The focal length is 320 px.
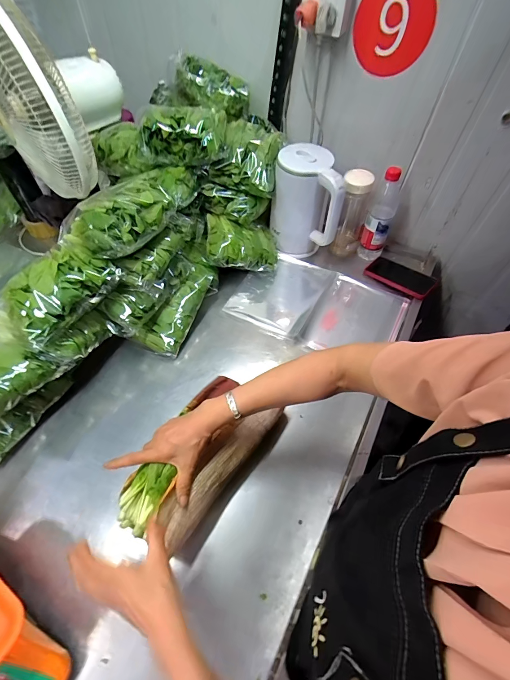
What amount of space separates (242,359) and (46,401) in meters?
0.380

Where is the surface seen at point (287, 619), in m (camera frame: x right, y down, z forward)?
(0.045, 0.384, 0.443)

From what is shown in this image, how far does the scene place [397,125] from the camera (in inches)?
33.57

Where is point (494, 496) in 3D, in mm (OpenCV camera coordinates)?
(152, 99, 204)

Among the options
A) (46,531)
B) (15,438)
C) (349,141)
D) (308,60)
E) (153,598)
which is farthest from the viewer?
(349,141)

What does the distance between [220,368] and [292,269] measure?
0.349m

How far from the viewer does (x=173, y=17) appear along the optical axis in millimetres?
796

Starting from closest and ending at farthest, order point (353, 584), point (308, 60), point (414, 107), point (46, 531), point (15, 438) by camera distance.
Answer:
point (353, 584), point (46, 531), point (15, 438), point (308, 60), point (414, 107)

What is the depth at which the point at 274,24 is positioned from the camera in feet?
2.167

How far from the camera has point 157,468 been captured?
1.536 feet

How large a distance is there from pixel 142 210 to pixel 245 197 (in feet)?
0.858

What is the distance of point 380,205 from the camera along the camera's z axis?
0.753 metres

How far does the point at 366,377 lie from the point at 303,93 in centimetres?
61.3

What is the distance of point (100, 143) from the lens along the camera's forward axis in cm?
70.3

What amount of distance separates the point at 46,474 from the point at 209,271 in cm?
51.1

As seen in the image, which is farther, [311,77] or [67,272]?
[311,77]

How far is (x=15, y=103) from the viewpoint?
1.803 feet

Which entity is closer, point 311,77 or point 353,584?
point 353,584

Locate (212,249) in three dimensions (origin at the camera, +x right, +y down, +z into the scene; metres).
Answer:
(-0.100, -0.211, 0.754)

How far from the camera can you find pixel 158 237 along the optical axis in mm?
647

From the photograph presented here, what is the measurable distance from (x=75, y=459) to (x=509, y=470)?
2.015 ft

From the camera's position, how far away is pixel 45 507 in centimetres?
52.6
